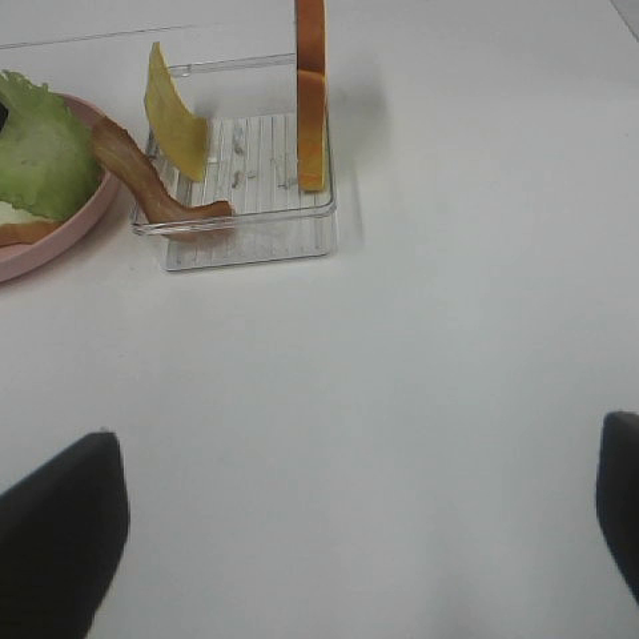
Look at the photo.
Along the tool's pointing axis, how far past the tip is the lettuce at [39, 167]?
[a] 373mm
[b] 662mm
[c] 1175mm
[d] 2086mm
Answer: [a]
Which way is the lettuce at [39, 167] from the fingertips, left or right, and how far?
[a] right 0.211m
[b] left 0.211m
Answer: [b]
